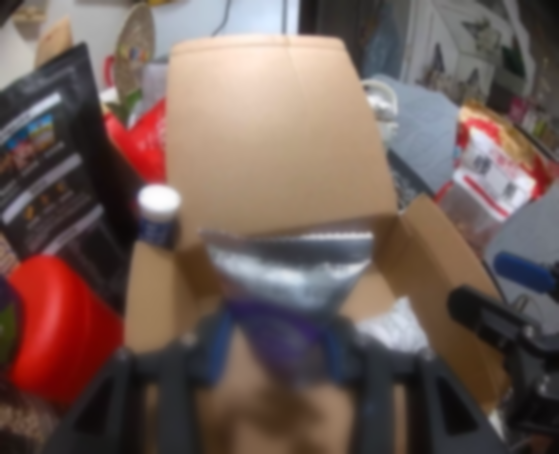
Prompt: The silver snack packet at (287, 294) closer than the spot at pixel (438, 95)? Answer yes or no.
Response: yes

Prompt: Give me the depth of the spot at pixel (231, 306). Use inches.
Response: 3.8 inches

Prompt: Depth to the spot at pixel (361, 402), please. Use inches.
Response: 1.9 inches

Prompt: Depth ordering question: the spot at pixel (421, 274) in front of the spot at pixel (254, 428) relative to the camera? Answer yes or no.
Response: no

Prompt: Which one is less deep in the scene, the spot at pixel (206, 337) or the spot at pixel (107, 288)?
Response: the spot at pixel (206, 337)

